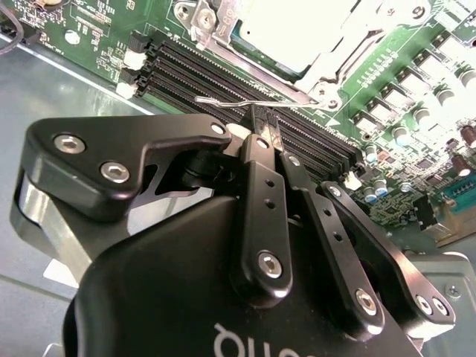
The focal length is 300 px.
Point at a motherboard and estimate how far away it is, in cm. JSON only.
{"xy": [97, 30], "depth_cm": 16.4}
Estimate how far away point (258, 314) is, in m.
0.066
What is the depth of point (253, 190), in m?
0.092
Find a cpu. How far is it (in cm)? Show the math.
Pixel: (297, 25)
Opposite edges: (240, 36), (340, 36)
Size in the image = 340 - 240 = 100 px
Actual size ≈ 4.7 cm
Depth = focal length * actual size / size in the image = 300 * 4.7 / 100 = 14.1 cm
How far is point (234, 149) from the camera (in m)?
0.125
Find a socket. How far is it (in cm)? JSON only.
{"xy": [312, 82], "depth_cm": 15.7}
